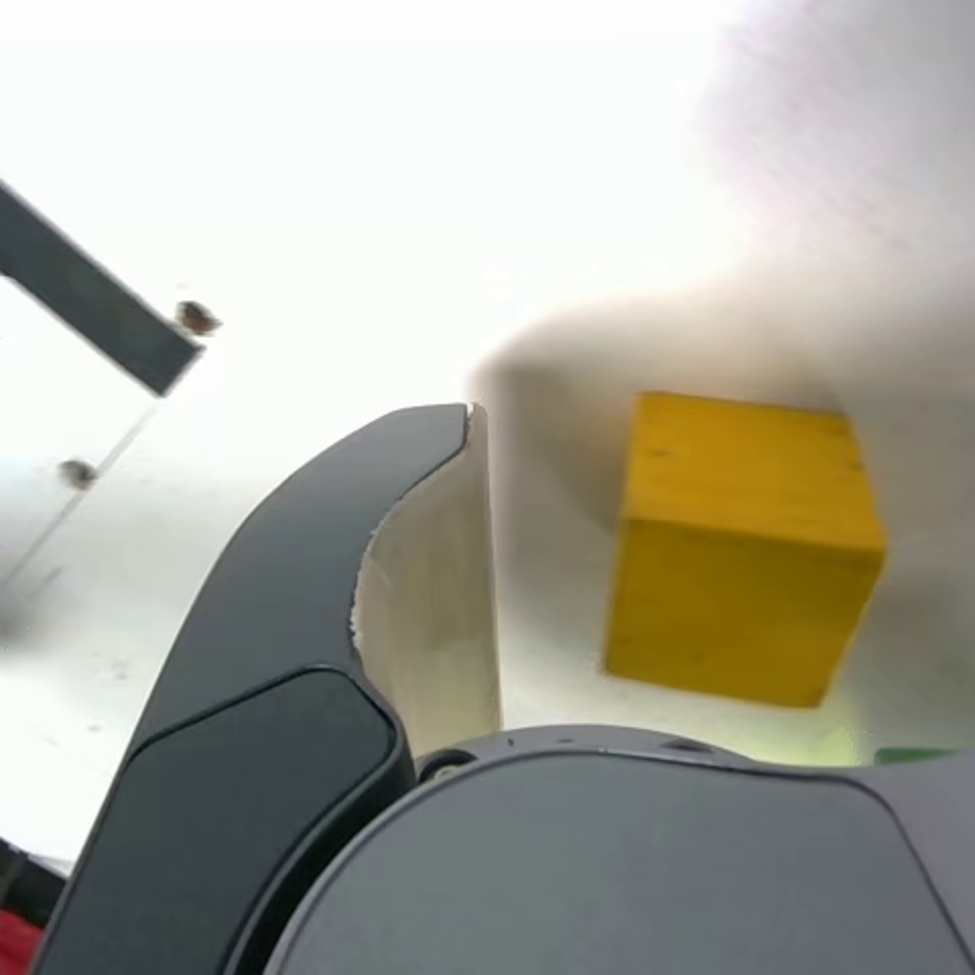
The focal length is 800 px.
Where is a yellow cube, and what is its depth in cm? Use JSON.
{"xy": [752, 539], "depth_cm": 11.9}
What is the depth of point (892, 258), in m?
0.130
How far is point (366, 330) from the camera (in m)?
0.160
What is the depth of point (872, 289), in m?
0.134
